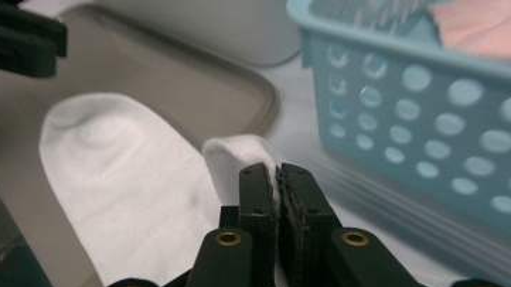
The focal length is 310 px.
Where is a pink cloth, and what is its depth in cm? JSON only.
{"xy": [494, 28], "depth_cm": 18.7}
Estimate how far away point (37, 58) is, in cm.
18.1
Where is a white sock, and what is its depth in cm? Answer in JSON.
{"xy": [128, 173], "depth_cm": 18.9}
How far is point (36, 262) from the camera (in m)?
0.174
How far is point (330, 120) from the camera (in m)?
0.154
